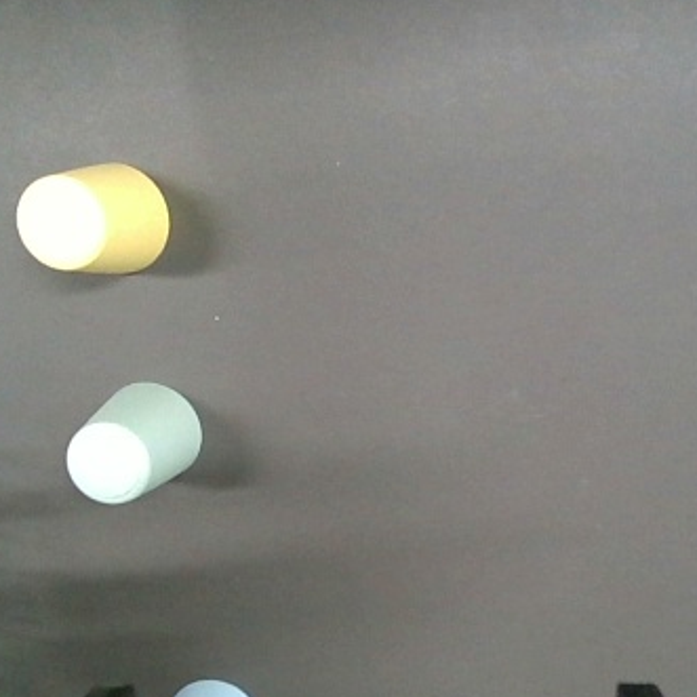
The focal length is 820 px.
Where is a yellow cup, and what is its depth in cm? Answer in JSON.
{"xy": [97, 217], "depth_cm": 49.2}
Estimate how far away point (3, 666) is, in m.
0.676
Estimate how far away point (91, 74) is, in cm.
54.8
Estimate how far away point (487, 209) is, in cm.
56.3
